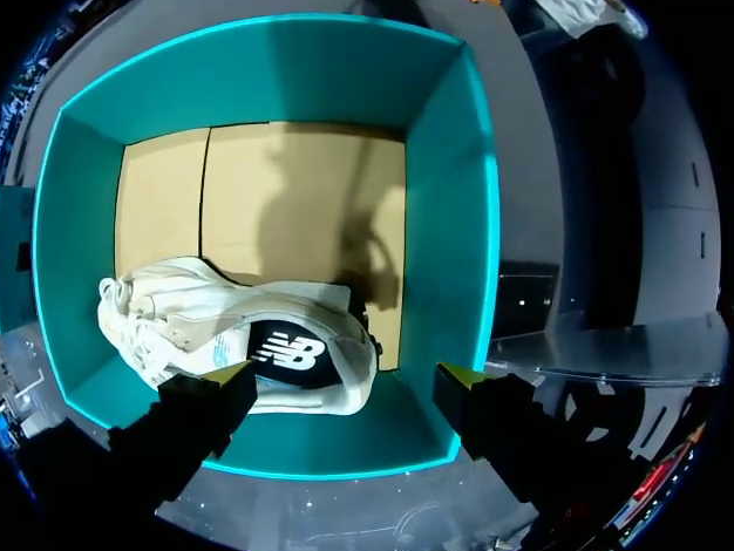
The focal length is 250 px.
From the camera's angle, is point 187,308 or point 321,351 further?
point 321,351

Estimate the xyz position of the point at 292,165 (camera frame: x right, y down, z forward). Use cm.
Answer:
(-7.4, -11.0, 22.4)

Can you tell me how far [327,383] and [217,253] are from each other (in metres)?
0.166

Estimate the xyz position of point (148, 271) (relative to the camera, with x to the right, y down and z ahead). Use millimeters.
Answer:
(-201, -4, 163)

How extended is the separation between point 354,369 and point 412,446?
8.1 centimetres

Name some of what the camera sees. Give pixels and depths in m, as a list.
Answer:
- shoe (240, 335): 0.144 m

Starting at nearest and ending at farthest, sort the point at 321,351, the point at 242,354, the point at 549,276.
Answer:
the point at 242,354 < the point at 321,351 < the point at 549,276

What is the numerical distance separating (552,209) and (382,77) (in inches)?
12.54

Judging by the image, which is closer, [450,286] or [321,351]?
[450,286]

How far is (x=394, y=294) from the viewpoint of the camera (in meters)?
0.258

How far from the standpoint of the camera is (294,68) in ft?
0.441

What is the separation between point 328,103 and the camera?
189 mm

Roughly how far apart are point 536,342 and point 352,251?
318 mm

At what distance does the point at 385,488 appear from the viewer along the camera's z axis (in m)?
0.294

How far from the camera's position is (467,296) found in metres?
0.141

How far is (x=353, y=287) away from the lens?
0.250 meters

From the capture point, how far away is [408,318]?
9.46 inches

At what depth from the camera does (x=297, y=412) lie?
15.7 centimetres
